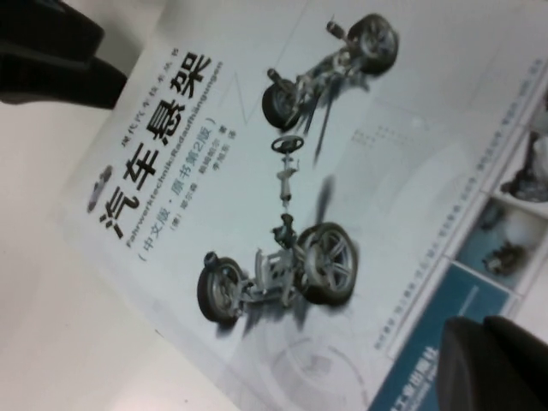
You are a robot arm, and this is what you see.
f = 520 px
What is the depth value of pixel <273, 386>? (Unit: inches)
About 9.1 in.

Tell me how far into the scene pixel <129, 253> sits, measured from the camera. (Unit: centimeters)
About 29.2 cm.

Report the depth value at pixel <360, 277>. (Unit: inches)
About 8.6 in.

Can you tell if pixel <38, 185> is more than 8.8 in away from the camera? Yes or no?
Yes.

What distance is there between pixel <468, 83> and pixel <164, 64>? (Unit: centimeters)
About 17.4 cm.

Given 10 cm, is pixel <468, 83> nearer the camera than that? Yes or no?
No.

